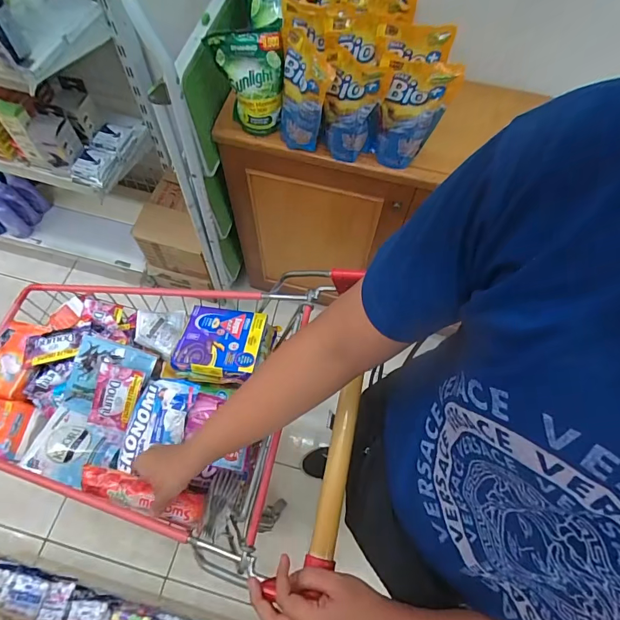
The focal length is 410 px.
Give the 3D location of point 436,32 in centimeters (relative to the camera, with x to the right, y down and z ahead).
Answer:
(24.4, -53.5, 78.1)

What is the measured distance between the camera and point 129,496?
584 millimetres

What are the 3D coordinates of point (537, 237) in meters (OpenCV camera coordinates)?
(0.120, -0.038, 0.213)

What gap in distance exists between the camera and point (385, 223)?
1.049 metres

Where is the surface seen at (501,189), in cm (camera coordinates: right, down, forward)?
(10.8, -6.8, 22.9)

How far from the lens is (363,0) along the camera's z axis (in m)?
0.846

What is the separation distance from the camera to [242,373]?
2.210 feet

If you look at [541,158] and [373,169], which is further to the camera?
[373,169]

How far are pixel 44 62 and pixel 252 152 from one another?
51.7cm

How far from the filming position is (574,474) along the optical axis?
22.5 centimetres

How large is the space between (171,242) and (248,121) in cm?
60.1

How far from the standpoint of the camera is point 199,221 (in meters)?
1.114

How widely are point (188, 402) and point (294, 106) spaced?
0.621m

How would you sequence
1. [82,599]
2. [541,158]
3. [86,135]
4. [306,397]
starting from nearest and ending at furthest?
[541,158] → [306,397] → [82,599] → [86,135]

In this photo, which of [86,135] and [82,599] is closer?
[82,599]

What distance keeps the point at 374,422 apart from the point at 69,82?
1349 millimetres

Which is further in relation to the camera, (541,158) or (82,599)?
(82,599)

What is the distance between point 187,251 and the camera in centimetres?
137.8

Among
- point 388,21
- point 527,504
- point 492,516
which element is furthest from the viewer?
point 388,21

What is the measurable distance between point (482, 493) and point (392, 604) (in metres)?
0.196

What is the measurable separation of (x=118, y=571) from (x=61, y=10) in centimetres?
164.9

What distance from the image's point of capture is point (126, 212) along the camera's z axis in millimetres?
1897

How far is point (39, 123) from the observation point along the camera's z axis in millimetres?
1172
